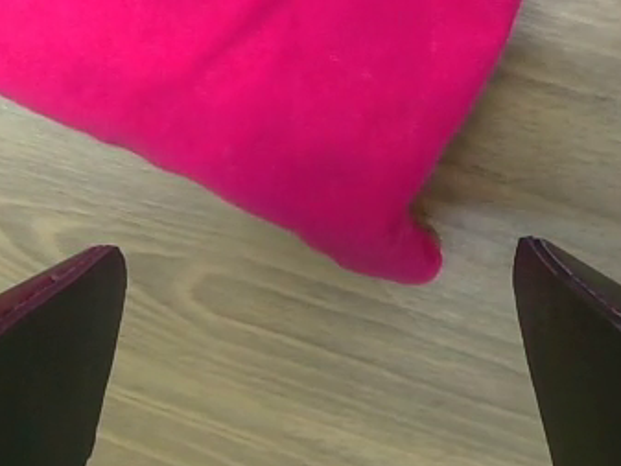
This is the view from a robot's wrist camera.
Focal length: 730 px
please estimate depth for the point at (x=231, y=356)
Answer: About 8.9 inches from the camera.
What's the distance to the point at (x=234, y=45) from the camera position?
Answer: Maybe 7.1 inches.
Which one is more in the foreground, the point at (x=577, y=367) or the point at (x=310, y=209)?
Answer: The point at (x=577, y=367) is closer to the camera.
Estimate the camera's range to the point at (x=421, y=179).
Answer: That's 7.2 inches.
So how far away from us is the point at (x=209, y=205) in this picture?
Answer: The camera is 8.2 inches from the point at (x=209, y=205).
